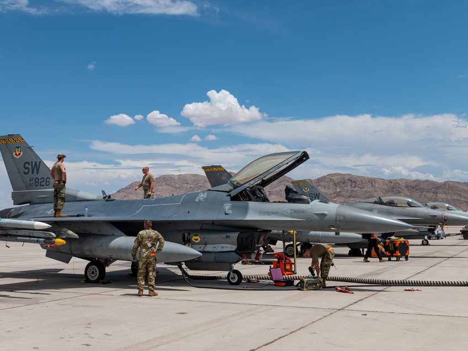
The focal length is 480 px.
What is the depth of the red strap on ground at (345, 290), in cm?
972.3
